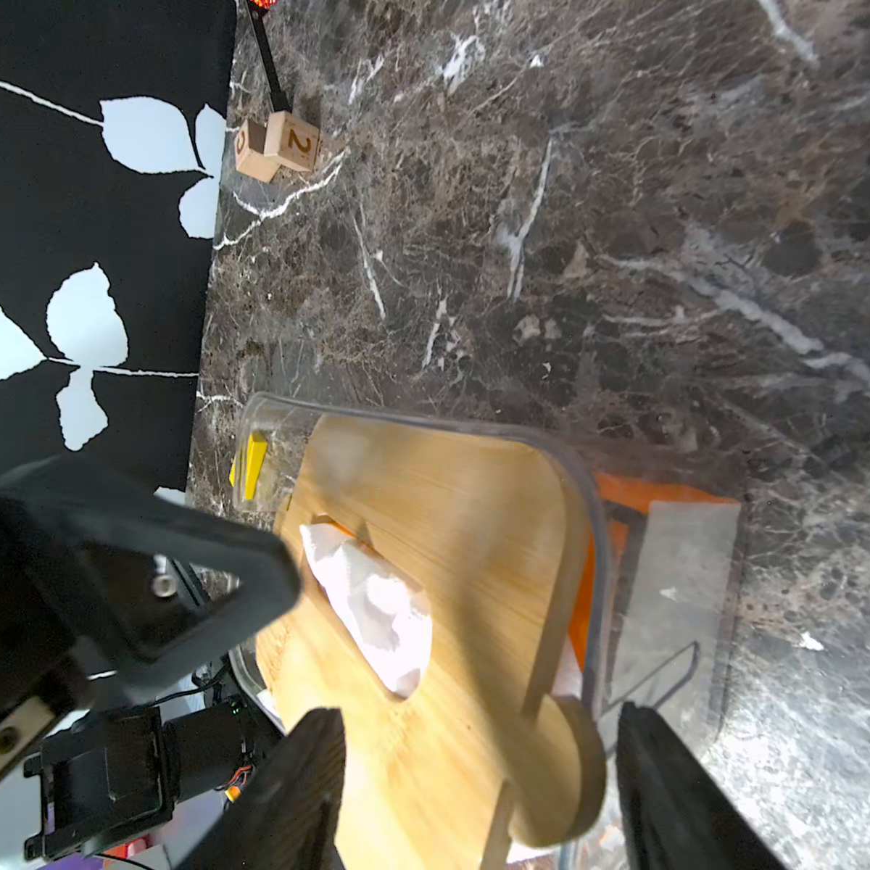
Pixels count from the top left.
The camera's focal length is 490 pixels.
In camera terms, does the TCP go up or down to point at the wooden cube @ <293, 140>?
Up
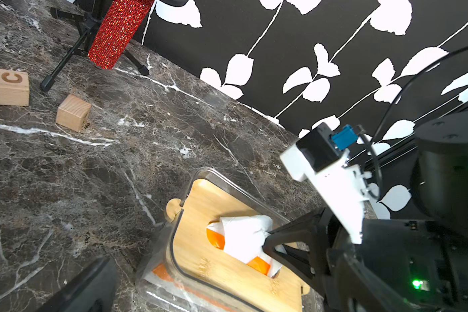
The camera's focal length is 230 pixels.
In camera terms, does the TCP go up or down to point at the tissue box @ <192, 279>?
Down
